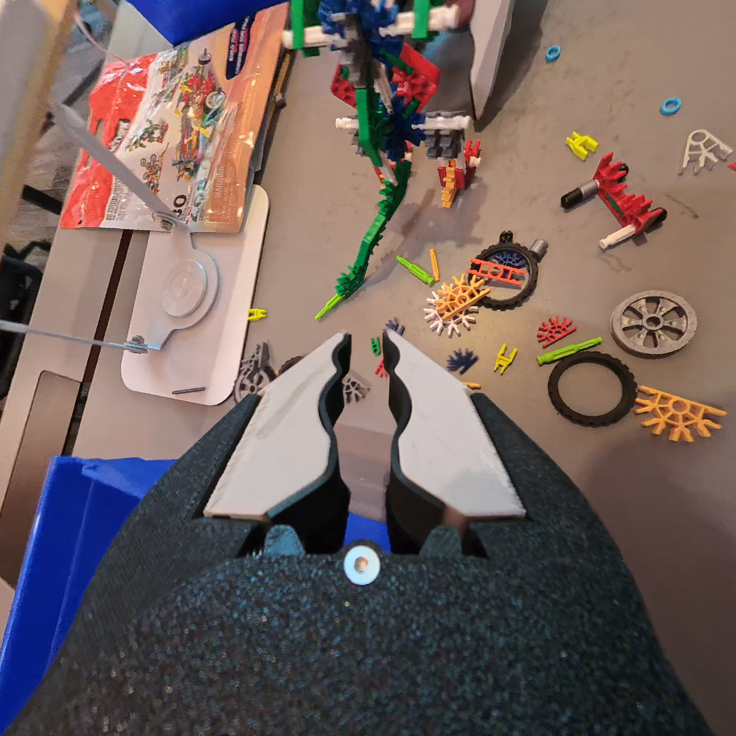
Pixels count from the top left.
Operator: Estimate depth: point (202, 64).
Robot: Roughly 0.358m
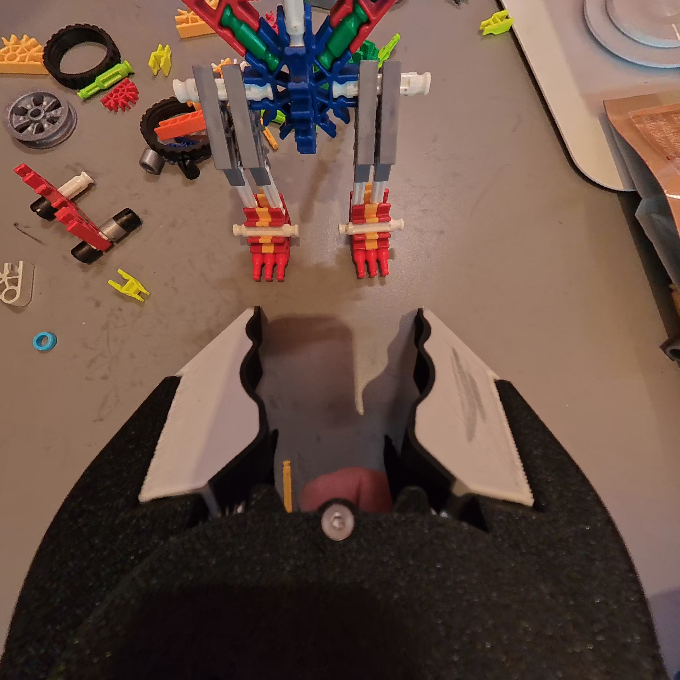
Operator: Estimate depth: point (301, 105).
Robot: Roughly 0.090m
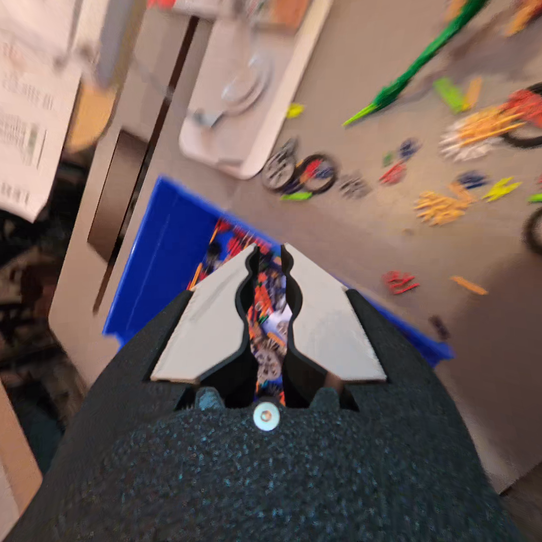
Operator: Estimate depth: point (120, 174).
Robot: Roughly 0.431m
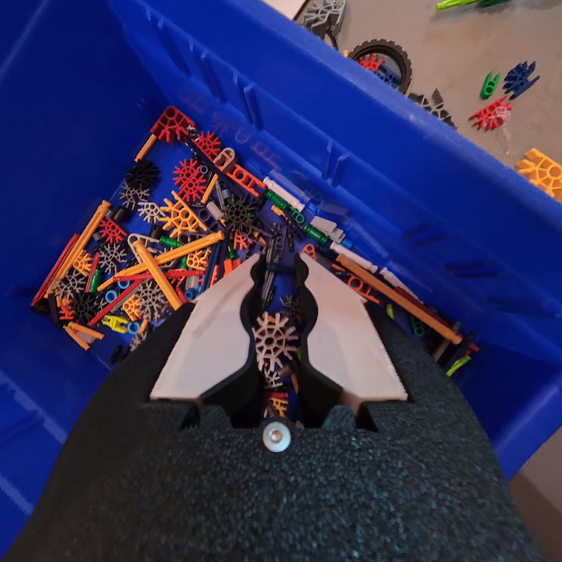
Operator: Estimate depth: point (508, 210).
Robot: Roughly 0.066m
